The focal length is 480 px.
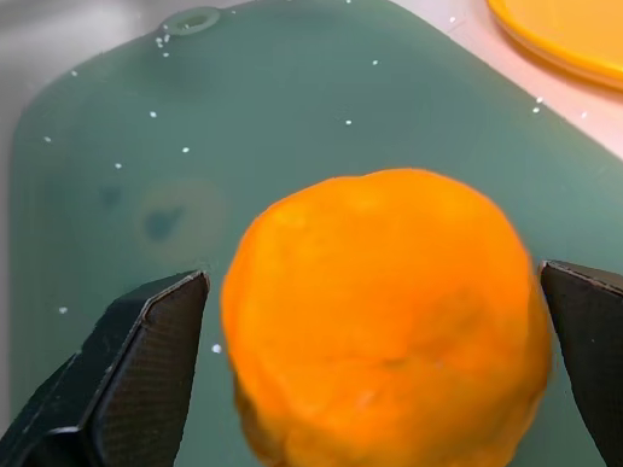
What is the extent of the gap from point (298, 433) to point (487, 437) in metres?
0.031

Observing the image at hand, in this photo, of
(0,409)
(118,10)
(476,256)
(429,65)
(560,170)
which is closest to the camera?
(476,256)

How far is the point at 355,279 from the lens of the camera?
0.079 meters

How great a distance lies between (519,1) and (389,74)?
88 millimetres

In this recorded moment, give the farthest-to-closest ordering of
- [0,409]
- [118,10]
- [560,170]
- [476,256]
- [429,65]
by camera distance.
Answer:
[118,10] → [429,65] → [560,170] → [0,409] → [476,256]

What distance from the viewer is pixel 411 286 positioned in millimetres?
77

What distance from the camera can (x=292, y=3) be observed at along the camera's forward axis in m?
0.292

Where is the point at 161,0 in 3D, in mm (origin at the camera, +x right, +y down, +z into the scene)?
(-101, -157, 329)

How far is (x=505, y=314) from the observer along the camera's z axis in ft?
0.257

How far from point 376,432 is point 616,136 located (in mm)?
165

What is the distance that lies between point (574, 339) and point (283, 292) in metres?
0.051

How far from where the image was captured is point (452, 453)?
0.243 feet

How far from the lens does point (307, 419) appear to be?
0.070 m

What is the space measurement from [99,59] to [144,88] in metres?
0.052

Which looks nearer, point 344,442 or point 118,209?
point 344,442

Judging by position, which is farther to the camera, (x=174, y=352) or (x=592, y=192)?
(x=592, y=192)

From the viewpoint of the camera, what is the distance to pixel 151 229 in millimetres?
182

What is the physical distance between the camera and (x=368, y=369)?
0.236 feet

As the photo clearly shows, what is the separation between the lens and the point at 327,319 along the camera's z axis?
7.7 centimetres

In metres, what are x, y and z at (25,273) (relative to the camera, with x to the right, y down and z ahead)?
(-0.106, 0.015, 0.179)

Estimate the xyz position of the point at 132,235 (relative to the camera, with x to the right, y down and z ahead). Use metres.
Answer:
(-0.067, 0.001, 0.182)

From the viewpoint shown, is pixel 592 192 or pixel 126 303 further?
pixel 592 192

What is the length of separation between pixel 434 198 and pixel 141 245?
12.5 cm
